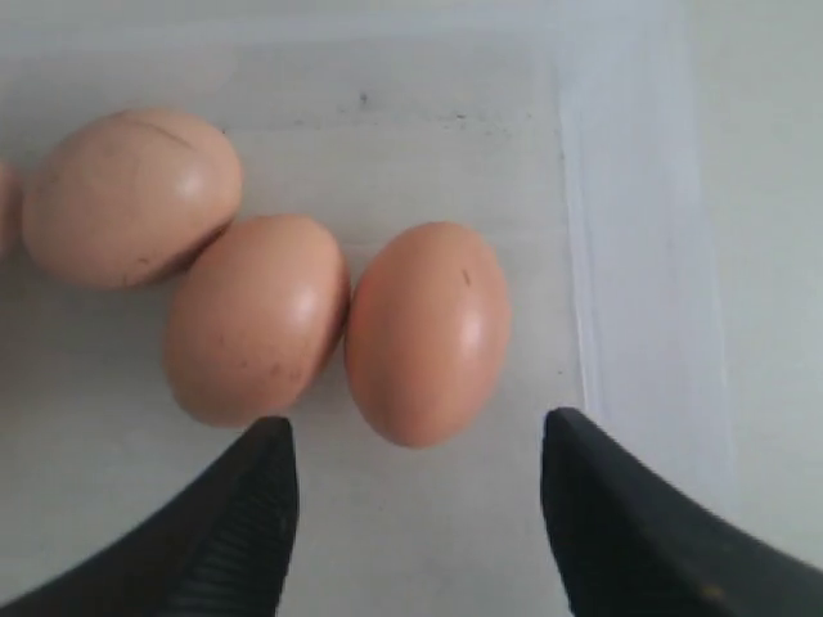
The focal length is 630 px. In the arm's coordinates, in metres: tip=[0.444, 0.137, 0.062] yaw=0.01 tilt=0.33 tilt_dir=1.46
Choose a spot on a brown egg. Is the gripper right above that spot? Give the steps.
Brown egg: pixel (427, 333)
Spot straight below the gripper: (408, 420)
Offset right in the picture ≈ 0.004 m
Offset up in the picture ≈ 0.021 m
Picture right, in the arm's axes = (cos(yaw), sin(yaw)) = (cos(0.01), sin(0.01)) = (1.000, 0.010)
Picture up, in the arm's axes = (-sin(yaw), cos(yaw)) = (-0.010, 1.000)
Move = offset right * picture right + offset up * picture up = 0.004 * (1.000, 0.010) + 0.021 * (-0.010, 1.000) = (0.004, 0.021) m
Goal = tip + move = (0.444, 0.137) + (0.004, 0.021) = (0.448, 0.158) m
Length of the move = sqrt(0.004^2 + 0.021^2) = 0.021 m
Lined up (within 0.02 m)? 0.021 >= 0.02, so no
